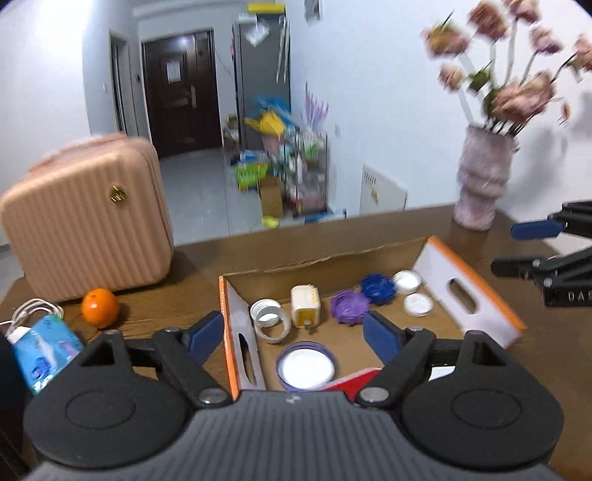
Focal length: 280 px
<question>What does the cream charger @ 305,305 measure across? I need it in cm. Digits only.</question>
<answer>3.7</answer>
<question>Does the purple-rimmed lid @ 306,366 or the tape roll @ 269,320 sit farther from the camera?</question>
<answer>tape roll</answer>
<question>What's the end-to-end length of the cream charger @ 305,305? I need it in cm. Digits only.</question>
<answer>5.8</answer>
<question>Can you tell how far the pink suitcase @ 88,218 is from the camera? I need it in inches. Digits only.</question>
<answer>12.7</answer>
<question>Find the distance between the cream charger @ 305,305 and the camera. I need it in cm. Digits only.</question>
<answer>33.8</answer>
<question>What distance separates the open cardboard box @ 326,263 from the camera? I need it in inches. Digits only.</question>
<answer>15.0</answer>
